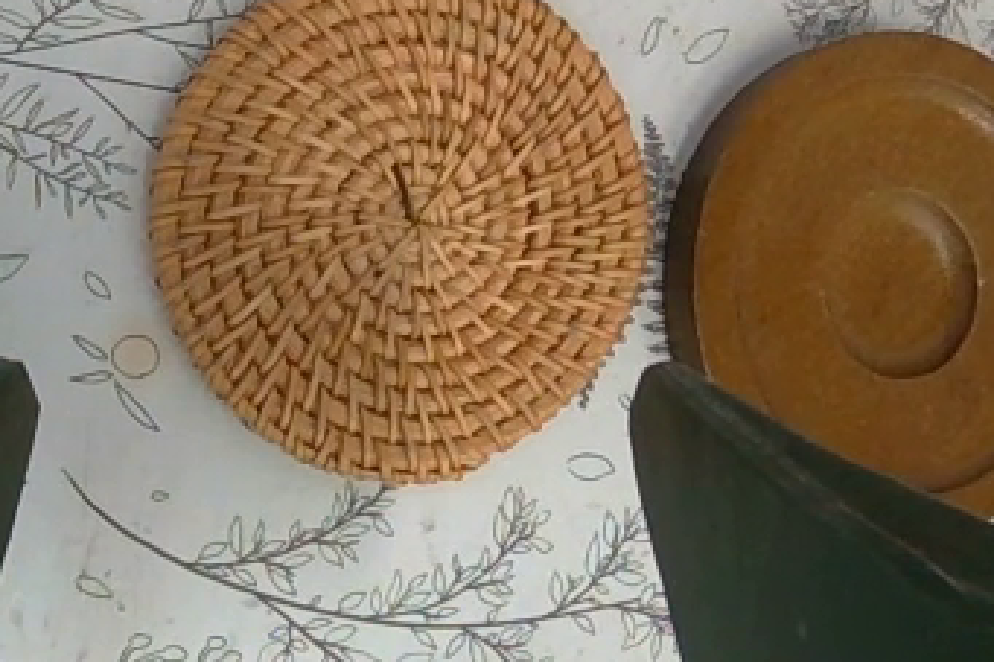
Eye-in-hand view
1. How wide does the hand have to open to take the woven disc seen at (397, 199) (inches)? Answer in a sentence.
A gripper closing on the woven disc seen at (397, 199) needs an opening of about 3.8 in.
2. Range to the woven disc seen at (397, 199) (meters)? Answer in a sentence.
Relative to the camera, the woven disc seen at (397, 199) sits at a depth of 0.214 m.
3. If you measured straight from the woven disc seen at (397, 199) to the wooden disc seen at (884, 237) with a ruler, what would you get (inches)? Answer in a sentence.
The Euclidean distance from the woven disc seen at (397, 199) to the wooden disc seen at (884, 237) measures 4.4 in.
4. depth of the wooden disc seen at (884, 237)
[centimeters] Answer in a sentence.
From the viewpoint of this photo, the wooden disc seen at (884, 237) is 24.6 cm away.
